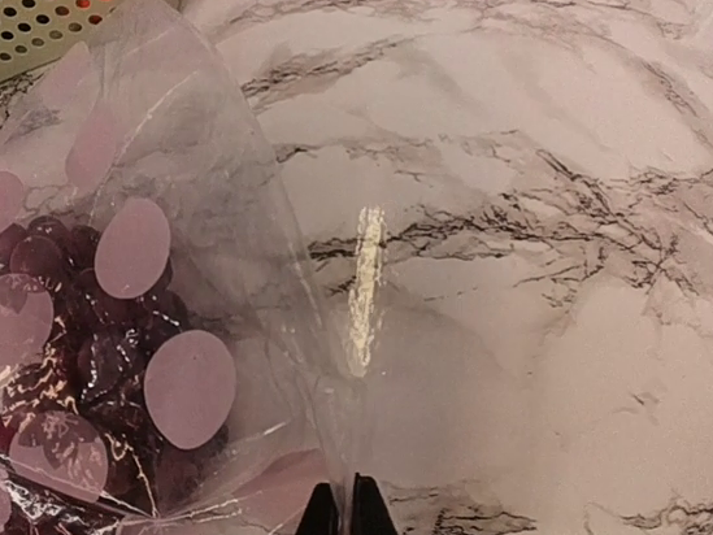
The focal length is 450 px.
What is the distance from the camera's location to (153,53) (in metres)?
0.212

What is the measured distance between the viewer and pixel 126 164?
7.39 inches

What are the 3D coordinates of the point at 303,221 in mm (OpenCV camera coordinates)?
(-22, -19, 182)

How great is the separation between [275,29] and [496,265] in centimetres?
16.6

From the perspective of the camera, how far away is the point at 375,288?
6.78 inches

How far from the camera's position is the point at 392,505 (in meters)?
0.148

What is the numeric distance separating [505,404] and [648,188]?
122mm

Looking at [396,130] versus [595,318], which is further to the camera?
[396,130]

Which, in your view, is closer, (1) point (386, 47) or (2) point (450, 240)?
(2) point (450, 240)

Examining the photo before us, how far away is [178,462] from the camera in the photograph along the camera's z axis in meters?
0.139

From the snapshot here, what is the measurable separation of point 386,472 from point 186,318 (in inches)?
3.72

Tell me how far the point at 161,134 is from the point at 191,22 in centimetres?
8.3

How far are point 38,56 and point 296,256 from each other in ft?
0.740

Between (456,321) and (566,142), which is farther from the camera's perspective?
(566,142)

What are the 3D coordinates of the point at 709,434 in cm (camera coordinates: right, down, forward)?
(15.7, 7.2, 14.6)

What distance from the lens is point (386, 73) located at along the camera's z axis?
0.662ft

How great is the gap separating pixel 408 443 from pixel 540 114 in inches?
6.16

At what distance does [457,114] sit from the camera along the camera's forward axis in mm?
193

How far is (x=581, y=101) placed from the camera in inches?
7.61

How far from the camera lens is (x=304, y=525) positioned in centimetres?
7.2

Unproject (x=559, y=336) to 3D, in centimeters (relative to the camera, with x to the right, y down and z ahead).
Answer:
(8.0, 2.7, 16.3)
